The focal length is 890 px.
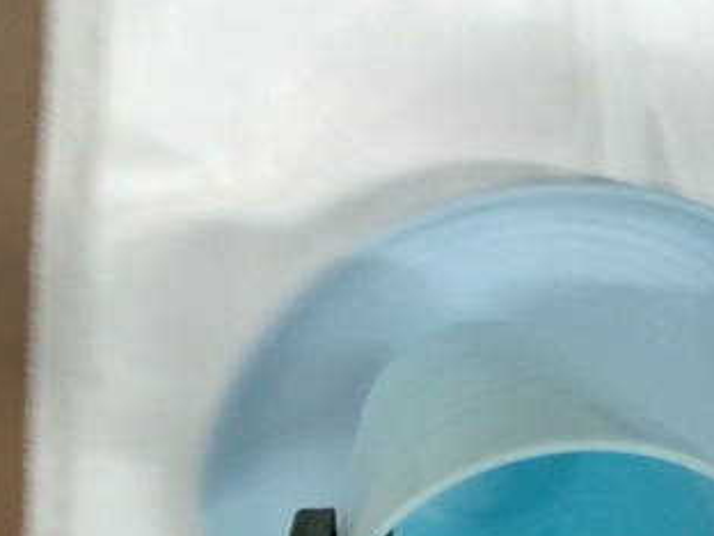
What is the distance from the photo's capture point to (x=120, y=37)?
0.773 feet

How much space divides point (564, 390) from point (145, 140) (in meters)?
0.129

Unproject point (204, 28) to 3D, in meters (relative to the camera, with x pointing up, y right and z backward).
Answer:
(0.063, -0.040, -0.234)

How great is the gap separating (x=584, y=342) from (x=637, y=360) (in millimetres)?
17

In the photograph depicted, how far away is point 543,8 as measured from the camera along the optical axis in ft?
0.758

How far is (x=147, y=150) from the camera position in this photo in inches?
9.59

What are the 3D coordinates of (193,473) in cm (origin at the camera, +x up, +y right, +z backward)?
(-6.2, -5.0, -27.3)

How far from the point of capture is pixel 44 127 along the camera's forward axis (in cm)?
24.4

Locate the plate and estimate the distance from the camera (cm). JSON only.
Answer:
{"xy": [573, 298], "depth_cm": 25.0}

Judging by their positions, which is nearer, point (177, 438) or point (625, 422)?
point (625, 422)

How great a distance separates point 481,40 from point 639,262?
76 mm

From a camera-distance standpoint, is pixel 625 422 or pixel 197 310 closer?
pixel 625 422

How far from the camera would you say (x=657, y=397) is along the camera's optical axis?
0.258 m

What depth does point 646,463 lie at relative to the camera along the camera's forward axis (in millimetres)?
200

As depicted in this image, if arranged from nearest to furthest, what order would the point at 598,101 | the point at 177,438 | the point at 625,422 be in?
1. the point at 625,422
2. the point at 598,101
3. the point at 177,438

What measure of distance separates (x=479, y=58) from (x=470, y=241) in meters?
0.050

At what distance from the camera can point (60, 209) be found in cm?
25.0

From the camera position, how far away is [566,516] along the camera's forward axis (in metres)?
0.213
